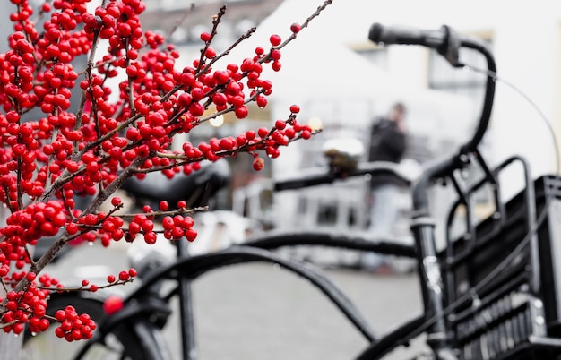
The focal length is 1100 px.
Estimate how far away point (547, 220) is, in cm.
156.6
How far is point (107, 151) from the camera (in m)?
1.026
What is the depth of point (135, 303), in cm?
185.0
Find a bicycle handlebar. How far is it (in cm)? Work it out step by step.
Location: (451, 54)
Opposite edges: (427, 211), (435, 30)
Size in the image = √((435 - 427)² + (211 - 30)²) = 181 px
True size ≈ 24.2 cm
Depth = focal length · true size / size in the image = 1100 · 24.2 / 181 = 147.1 cm
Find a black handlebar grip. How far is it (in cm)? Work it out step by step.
Location: (418, 38)
Opposite edges: (369, 30), (459, 46)
Size in the image = √((459 - 369)² + (46 - 30)²) = 91 px
True size ≈ 12.0 cm
Depth = focal length · true size / size in the image = 1100 · 12.0 / 91 = 145.1 cm
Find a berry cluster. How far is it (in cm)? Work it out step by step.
Location: (73, 324)
Opposite edges: (55, 317), (92, 332)
Size in the image = √((92 - 55)² + (332 - 317)²) = 40 px
True size ≈ 3.8 cm
Depth = focal length · true size / size in the image = 1100 · 3.8 / 40 = 104.5 cm
